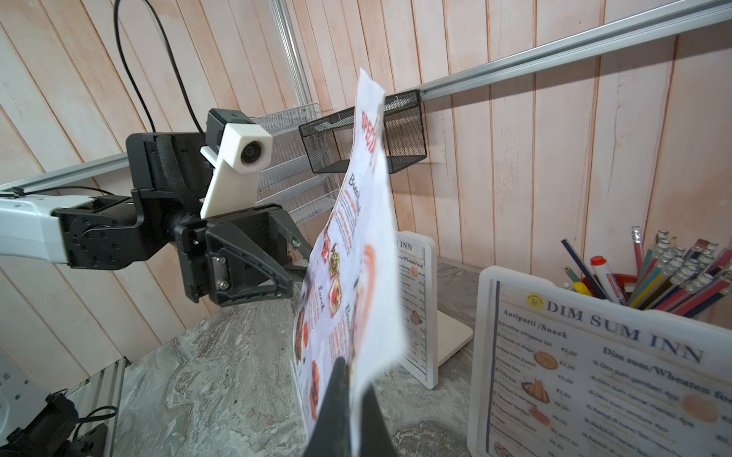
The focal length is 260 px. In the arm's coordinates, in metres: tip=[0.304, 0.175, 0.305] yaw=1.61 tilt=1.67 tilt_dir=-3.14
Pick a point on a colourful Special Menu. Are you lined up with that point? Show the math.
Colourful Special Menu: pixel (596, 378)
Where the gripper would land if it went straight down: below the picture
Offset right in the picture ≈ 0.157 m
Offset up in the picture ≈ 0.075 m
Picture right, in the arm's axes = (cos(yaw), sin(yaw)) = (cos(1.61), sin(1.61)) = (-0.039, 0.999)
Picture up, in the arm's axes = (-sin(yaw), cos(yaw)) = (-0.999, -0.039)
Move = offset right · picture right + offset up · picture up = 0.157 · (-0.039, 0.999) + 0.075 · (-0.999, -0.039) = (-0.081, 0.154) m
Goal = tip + move = (0.304, 0.175) + (-0.081, 0.154) = (0.223, 0.329) m
Distance to move = √((-0.081)² + 0.154²) = 0.174 m
Lined up (within 0.02 m)? 0.174 ≥ 0.02, so no
